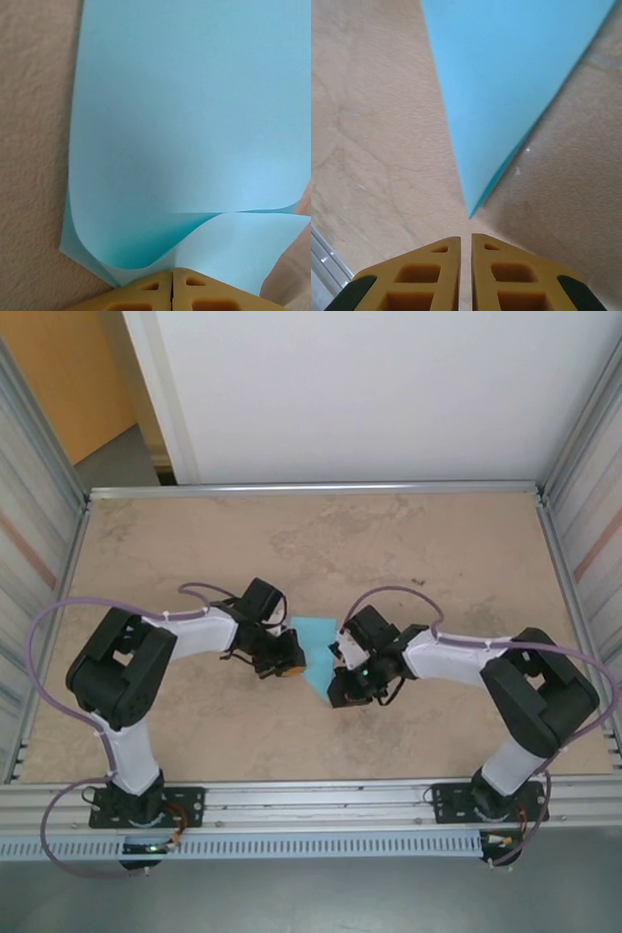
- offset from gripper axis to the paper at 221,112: Right by 1 cm and up by 5 cm
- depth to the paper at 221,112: 7 cm
